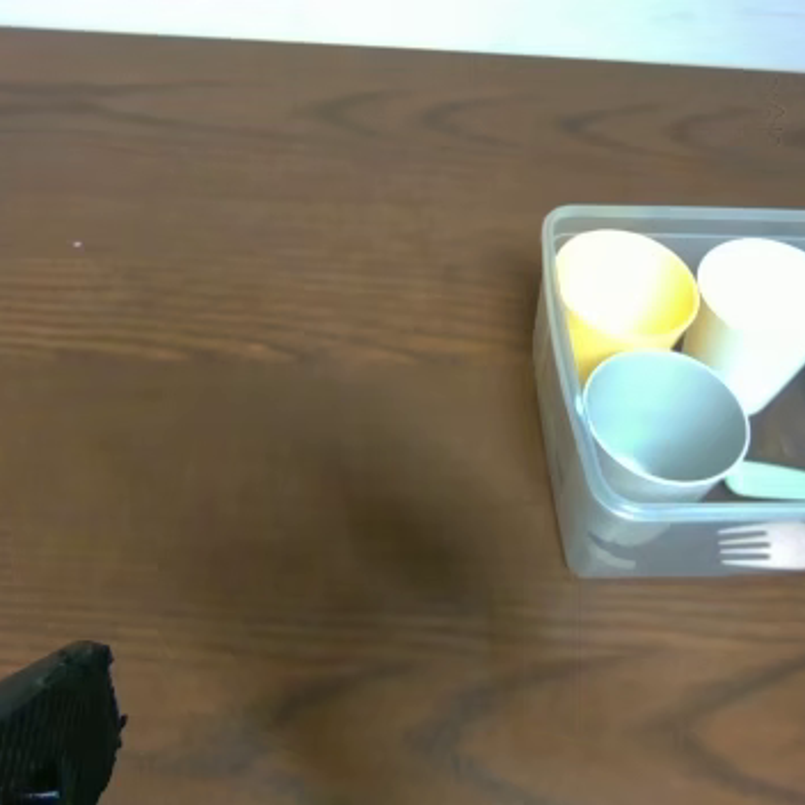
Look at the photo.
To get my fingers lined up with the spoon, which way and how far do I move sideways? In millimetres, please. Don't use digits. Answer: right one hundred seventy-four millimetres
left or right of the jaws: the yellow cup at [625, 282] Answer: right
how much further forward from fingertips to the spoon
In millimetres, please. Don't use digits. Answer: two hundred ninety-eight millimetres
